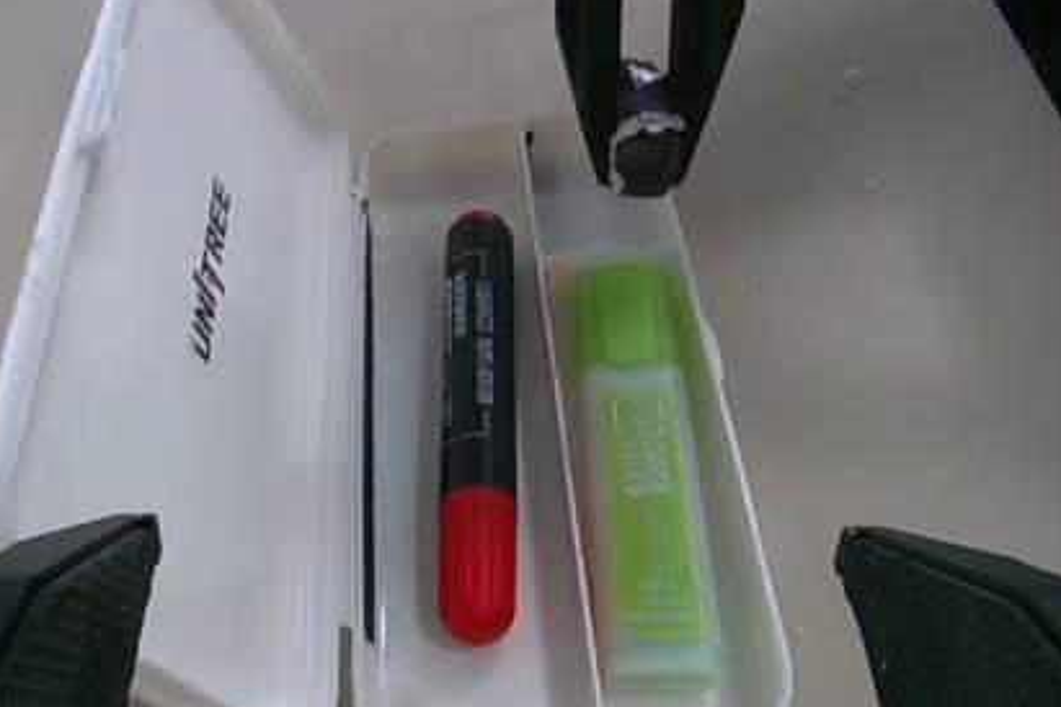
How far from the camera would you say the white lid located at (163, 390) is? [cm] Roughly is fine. 19 cm
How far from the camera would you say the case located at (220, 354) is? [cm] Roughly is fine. 21 cm
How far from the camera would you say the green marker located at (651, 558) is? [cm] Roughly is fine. 21 cm
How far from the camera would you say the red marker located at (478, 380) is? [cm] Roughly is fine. 24 cm
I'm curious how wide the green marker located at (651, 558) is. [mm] 25 mm
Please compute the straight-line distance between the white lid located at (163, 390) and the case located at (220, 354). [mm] 26 mm
